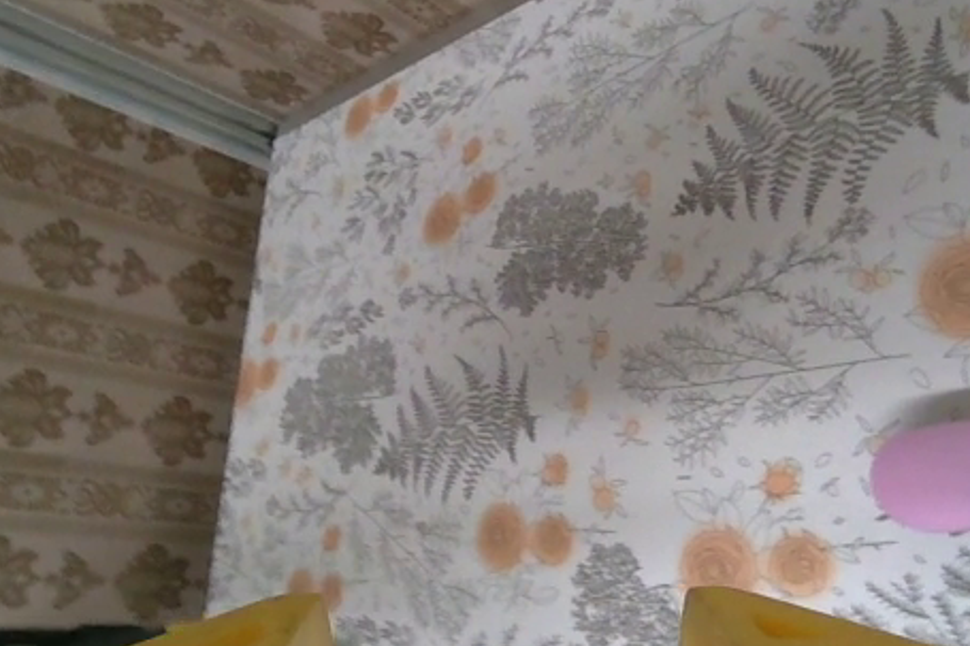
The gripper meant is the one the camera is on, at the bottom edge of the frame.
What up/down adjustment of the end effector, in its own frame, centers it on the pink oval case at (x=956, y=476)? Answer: 11.8cm down
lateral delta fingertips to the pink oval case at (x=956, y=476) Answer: 17.5cm right
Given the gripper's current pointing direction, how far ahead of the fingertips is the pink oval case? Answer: About 18.7cm
